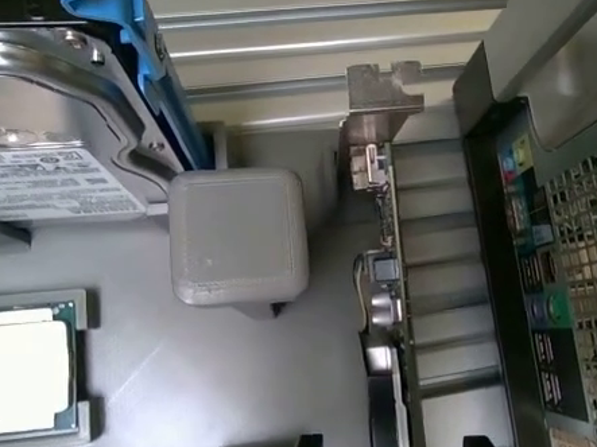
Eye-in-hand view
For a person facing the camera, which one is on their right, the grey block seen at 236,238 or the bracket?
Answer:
the grey block
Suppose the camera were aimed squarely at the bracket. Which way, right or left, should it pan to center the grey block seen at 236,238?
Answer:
left
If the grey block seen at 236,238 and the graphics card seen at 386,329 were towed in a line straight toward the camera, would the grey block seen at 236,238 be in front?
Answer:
yes
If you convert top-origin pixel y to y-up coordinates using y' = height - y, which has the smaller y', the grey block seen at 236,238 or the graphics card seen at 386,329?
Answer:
the graphics card
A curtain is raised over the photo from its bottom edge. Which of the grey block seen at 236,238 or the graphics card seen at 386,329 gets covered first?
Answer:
the graphics card
